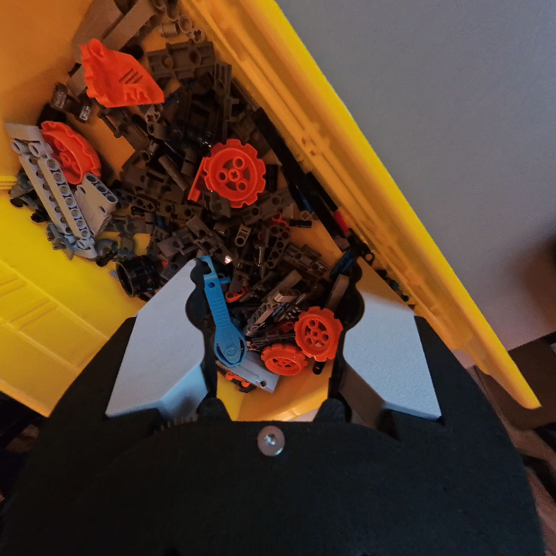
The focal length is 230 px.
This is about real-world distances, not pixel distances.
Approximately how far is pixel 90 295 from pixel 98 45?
0.159 metres

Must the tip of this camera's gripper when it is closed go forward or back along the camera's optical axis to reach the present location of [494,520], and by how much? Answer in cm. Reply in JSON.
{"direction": "back", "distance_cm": 11.0}

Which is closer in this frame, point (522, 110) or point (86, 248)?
point (522, 110)

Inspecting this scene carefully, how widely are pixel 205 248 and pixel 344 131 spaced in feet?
0.405

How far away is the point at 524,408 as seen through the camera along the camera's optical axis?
0.349 m

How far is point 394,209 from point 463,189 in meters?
0.128

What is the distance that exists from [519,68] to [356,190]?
13.1 centimetres

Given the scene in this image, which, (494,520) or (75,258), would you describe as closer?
(494,520)

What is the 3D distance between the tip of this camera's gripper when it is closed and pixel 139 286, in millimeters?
110

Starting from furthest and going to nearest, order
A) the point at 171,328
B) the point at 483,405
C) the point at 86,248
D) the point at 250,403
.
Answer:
the point at 250,403
the point at 86,248
the point at 171,328
the point at 483,405

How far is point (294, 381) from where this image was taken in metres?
0.205

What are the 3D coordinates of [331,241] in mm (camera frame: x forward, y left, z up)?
(174, -40, 28)

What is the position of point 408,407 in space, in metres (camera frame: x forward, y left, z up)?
(0.060, -0.033, -0.033)

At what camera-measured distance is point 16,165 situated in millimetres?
166

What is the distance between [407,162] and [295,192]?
0.073m

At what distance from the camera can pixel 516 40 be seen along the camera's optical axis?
119mm

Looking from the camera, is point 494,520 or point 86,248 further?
point 86,248

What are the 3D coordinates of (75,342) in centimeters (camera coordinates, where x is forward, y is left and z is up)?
(16.3, 14.2, -4.5)

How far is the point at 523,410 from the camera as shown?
0.351m

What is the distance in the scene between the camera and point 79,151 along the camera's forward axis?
147 mm

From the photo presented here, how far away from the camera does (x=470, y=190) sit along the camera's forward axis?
0.152 meters

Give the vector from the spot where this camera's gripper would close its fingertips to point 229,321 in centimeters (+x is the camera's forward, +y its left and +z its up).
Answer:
(2.1, 3.5, -4.7)

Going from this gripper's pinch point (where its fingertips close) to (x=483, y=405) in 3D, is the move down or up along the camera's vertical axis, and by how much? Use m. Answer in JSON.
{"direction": "down", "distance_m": 0.047}

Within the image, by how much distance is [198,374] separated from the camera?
70mm

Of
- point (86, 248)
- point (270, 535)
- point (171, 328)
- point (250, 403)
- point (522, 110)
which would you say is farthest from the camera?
point (250, 403)

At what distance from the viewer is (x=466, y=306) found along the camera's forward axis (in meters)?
0.077

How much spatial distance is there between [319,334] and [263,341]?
5.1 centimetres
